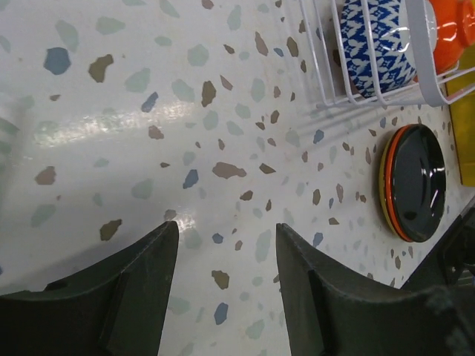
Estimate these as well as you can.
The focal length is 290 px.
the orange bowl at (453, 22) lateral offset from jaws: right by 249 millimetres
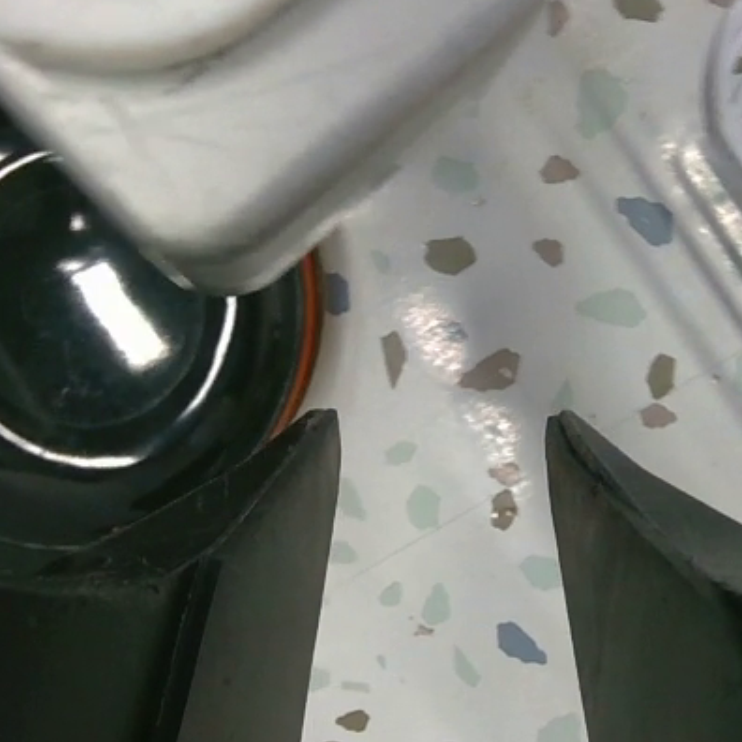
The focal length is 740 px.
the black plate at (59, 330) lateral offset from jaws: left by 126 millimetres
